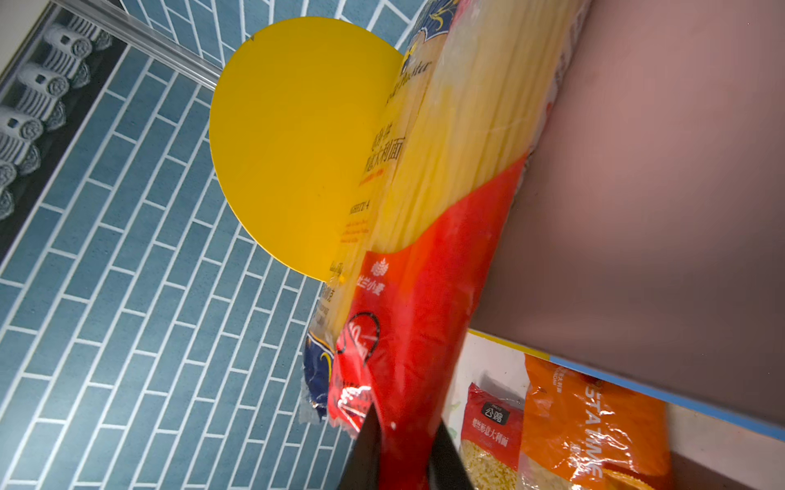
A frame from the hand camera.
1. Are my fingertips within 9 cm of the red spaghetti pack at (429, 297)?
yes
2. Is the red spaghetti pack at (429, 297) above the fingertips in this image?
yes
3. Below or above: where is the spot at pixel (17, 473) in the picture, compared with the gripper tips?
below
